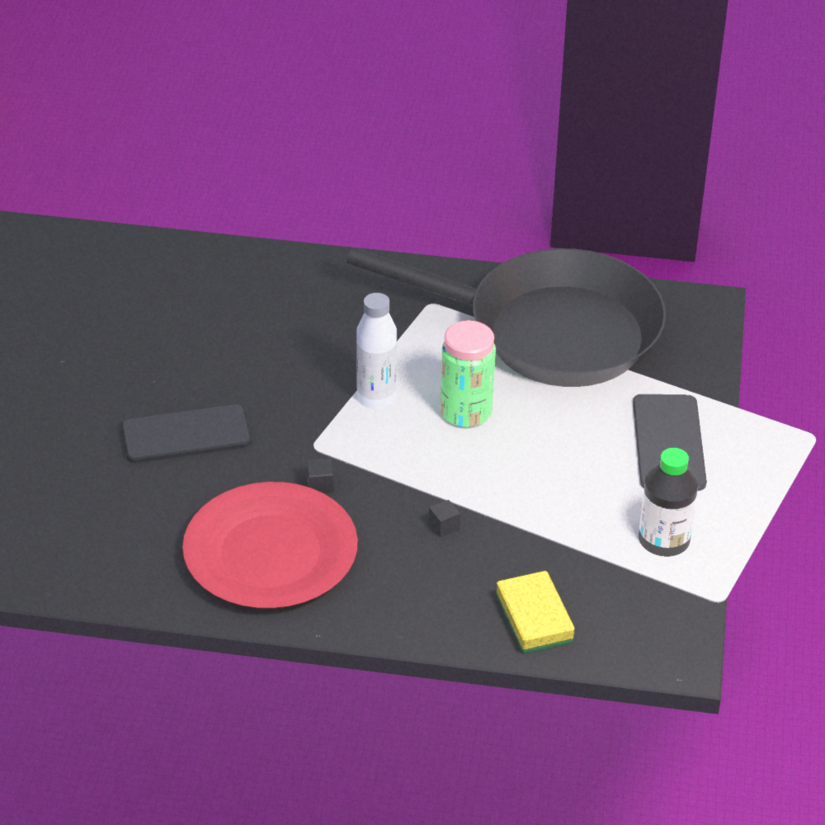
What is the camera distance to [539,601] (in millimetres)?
2402

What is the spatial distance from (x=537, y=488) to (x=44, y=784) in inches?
41.82

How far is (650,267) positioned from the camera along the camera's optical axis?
4.13 metres

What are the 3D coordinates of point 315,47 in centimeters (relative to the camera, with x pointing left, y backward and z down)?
(20.6, -466.9, -77.5)

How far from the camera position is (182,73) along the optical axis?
180.79 inches

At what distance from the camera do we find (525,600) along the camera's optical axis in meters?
2.40

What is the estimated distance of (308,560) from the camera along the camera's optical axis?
8.103 feet

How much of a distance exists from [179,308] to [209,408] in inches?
8.04

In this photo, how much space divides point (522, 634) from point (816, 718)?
1114 millimetres

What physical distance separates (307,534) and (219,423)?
21.0 cm

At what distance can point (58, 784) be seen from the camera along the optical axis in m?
3.23

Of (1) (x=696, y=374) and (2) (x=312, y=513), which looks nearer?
(2) (x=312, y=513)

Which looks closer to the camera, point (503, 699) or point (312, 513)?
point (312, 513)

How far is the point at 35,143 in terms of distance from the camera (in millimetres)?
4403

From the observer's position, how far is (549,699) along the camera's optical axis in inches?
132.33

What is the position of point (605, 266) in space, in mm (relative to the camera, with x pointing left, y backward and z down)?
(-246, -2812, -187)

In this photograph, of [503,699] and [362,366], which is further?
[503,699]
